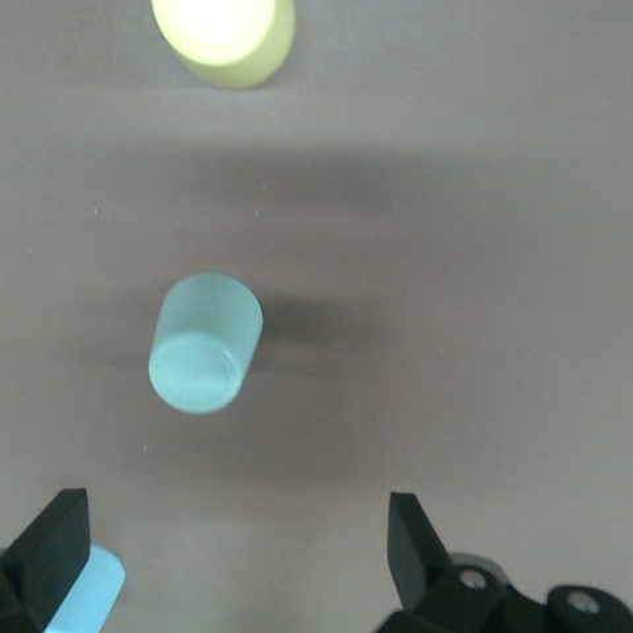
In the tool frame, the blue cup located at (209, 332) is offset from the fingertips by 1.1 inches to the left, 1.4 inches up and 5.6 inches forward.
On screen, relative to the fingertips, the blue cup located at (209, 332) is higher.
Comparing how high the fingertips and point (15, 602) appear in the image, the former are higher.
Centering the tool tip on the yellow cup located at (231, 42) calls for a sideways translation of 0.4 inches to the left.
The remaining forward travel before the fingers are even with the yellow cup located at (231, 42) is 3.6 inches.
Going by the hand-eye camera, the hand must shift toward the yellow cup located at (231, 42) up.
